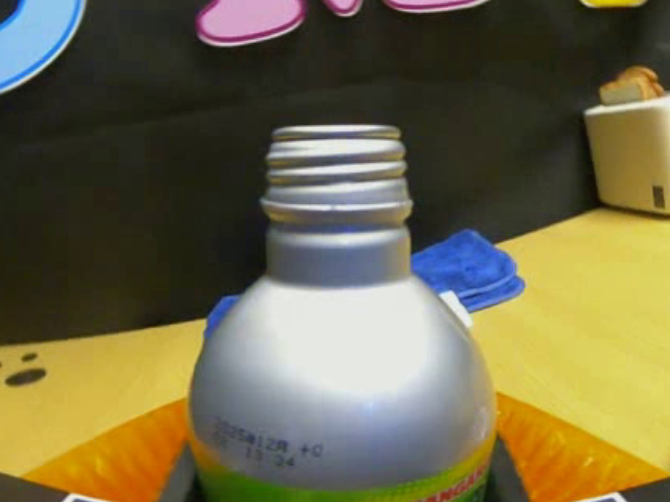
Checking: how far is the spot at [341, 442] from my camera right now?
7.9 centimetres

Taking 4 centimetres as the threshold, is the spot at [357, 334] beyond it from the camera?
yes

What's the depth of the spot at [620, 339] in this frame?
33.0 centimetres

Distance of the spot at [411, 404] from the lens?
8.2 centimetres

